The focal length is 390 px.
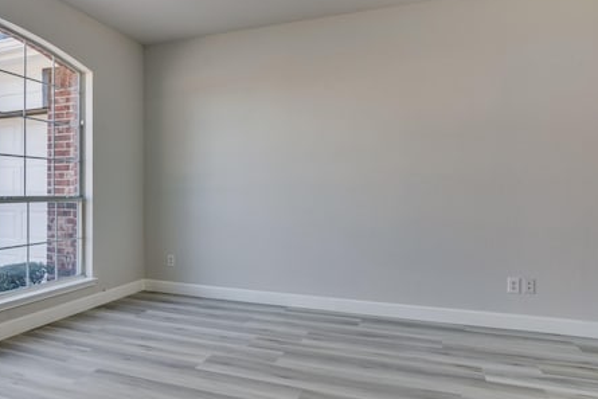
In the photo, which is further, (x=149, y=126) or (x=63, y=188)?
(x=149, y=126)

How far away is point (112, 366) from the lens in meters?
2.32

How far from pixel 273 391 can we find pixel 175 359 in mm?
736

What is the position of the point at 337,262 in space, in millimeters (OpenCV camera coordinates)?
(335, 561, 3518)

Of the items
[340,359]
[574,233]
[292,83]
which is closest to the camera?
[340,359]

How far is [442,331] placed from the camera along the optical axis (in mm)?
3091

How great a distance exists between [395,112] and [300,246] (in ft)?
4.76

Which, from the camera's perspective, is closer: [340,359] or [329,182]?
[340,359]

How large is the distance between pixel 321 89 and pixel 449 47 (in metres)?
1.08

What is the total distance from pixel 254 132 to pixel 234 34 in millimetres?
997

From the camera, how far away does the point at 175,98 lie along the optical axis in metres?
3.94

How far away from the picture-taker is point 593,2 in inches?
116

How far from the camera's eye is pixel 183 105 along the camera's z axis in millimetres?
3918

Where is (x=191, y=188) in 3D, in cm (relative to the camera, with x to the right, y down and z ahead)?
(-112, -11, 392)

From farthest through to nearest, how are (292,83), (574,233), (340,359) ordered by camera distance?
(292,83)
(574,233)
(340,359)

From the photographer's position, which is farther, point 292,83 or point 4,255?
point 292,83

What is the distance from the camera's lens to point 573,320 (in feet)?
10.1

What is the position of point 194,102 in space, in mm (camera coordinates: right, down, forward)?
(-1083, -993, 3884)

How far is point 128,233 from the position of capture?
389cm

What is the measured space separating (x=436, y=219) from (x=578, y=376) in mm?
1331

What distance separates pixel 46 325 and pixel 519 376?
10.9 ft

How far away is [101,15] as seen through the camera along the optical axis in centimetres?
331

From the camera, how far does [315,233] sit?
141 inches
